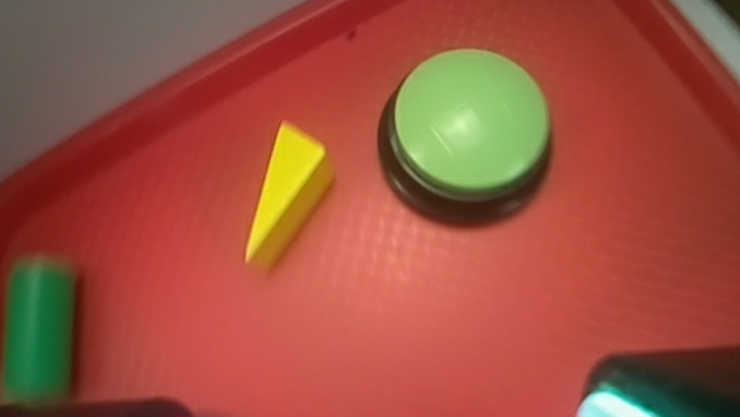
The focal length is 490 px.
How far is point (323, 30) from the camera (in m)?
0.263
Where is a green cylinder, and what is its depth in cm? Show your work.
Location: (37, 326)
Edge pixels: (5, 329), (73, 332)
Apparent size = √((73 − 5)² + (332 − 329)²) = 68 px
True size ≈ 2.9 cm
Distance = focal length × true size ÷ apparent size = 490 × 2.9 ÷ 68 = 20.9 cm
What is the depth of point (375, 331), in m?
0.236
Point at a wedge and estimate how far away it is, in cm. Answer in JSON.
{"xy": [286, 194], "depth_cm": 22.5}
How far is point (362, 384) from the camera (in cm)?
23.1
